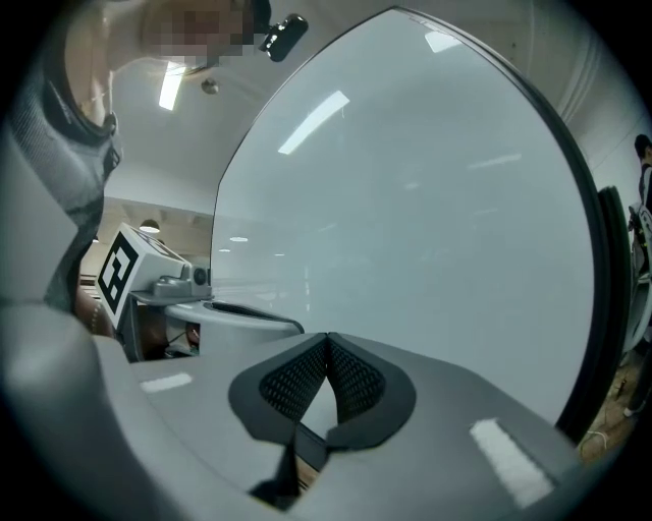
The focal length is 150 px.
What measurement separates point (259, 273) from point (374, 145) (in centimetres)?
28.6

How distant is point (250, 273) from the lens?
0.32 metres

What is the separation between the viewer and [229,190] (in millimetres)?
497

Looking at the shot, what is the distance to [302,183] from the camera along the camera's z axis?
21.6cm

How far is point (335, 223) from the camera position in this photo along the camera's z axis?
17.3 cm

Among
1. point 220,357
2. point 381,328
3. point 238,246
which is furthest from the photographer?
point 238,246

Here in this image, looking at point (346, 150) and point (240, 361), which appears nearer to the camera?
point (240, 361)

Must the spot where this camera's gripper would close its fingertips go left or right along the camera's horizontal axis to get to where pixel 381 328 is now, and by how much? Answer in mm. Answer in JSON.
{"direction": "right", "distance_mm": 57}

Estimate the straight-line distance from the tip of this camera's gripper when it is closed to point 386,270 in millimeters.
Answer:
78

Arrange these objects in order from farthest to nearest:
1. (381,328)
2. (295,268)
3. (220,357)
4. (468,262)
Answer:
(295,268), (381,328), (468,262), (220,357)

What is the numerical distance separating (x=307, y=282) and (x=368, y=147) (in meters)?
0.18

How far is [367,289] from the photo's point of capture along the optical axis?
144mm

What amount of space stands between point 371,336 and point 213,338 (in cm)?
13.4

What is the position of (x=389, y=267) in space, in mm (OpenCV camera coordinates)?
(55, 6, 131)

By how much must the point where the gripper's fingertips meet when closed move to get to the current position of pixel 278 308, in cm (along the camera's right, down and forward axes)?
(-7.6, 2.9, 13.8)

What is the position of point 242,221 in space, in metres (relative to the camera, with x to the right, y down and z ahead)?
(-0.223, -0.102, 0.366)

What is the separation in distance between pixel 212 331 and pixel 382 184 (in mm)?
188

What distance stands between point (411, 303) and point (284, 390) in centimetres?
11.0

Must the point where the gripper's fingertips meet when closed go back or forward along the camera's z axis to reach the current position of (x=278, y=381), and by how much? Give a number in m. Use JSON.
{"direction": "back", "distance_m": 0.044}

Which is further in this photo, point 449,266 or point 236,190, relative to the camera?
point 236,190

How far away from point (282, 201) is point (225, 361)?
0.24 meters

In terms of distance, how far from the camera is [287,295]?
228 millimetres

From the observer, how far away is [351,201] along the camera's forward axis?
0.521ft

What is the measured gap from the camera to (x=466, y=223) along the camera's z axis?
0.291 feet

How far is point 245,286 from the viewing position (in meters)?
0.34

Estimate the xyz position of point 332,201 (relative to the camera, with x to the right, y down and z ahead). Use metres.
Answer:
(0.005, -0.070, 0.177)

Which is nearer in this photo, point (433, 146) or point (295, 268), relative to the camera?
point (433, 146)
